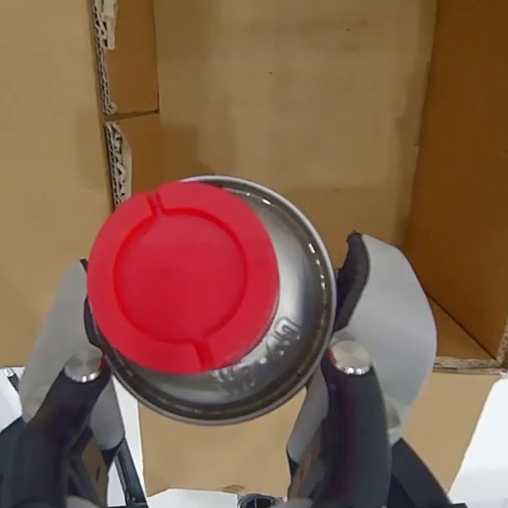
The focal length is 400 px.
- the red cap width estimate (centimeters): 3.8
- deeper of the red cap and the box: box
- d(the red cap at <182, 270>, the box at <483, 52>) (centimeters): 28.8
